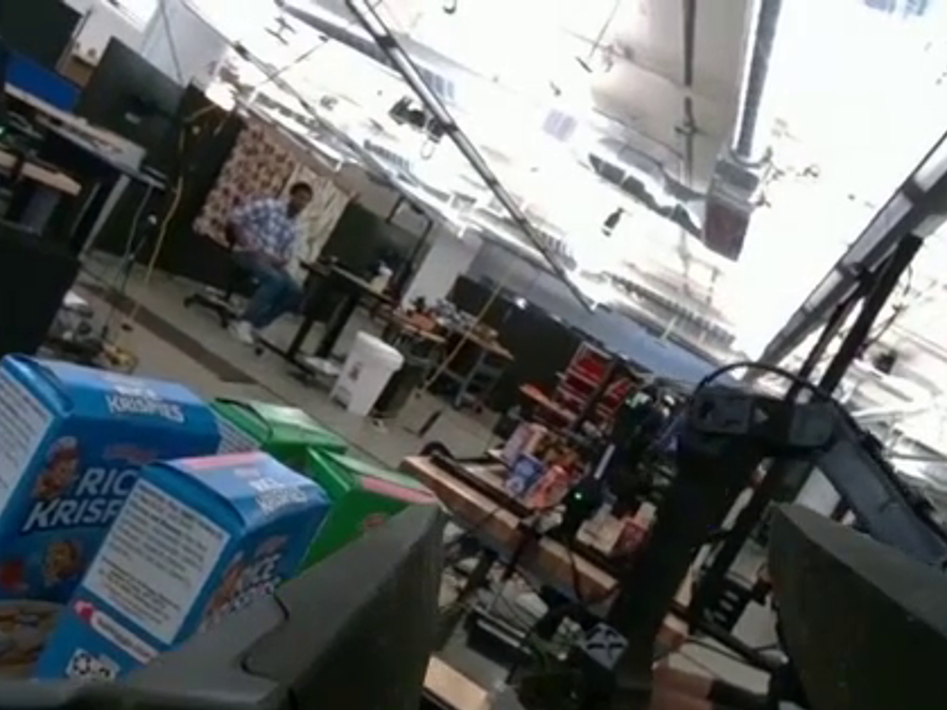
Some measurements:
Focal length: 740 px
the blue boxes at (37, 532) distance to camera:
25.5 cm.
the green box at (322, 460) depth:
35.1 cm.
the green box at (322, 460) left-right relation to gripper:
Left.
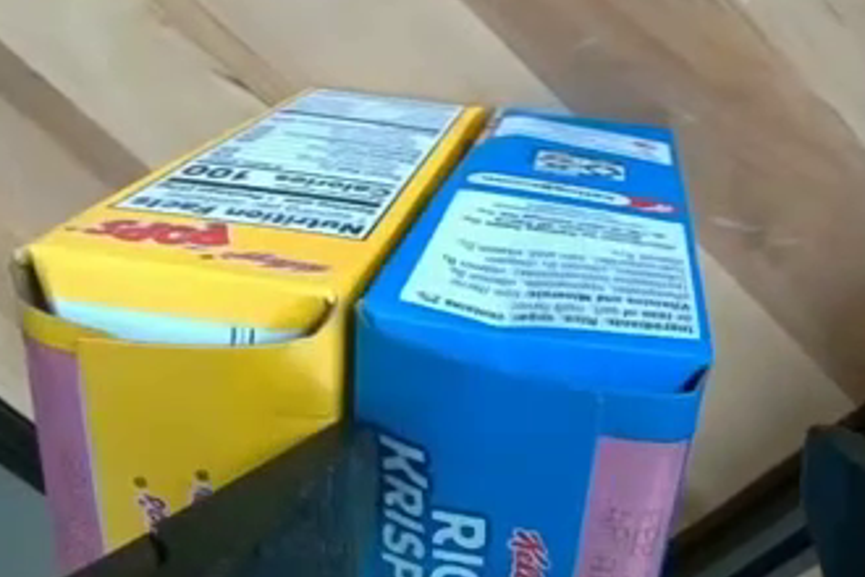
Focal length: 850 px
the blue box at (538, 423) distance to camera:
10.1 cm.
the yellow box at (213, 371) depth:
10.2 cm.
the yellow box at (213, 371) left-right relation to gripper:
Left.
